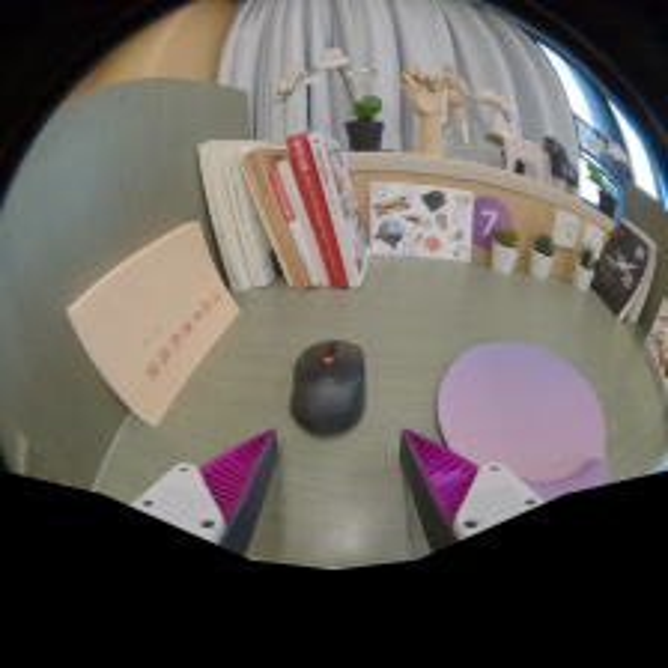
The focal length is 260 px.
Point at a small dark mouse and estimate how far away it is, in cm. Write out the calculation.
Location: (329, 392)
Opposite edges: (293, 387), (365, 387)
Apparent size = 365 − 293 = 72 px
Actual size ≈ 6.0 cm
Distance = focal length × actual size / apparent size = 260 × 6.0 / 72 = 21.7 cm
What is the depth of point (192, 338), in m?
0.286
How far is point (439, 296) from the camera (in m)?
0.375
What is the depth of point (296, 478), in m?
0.177
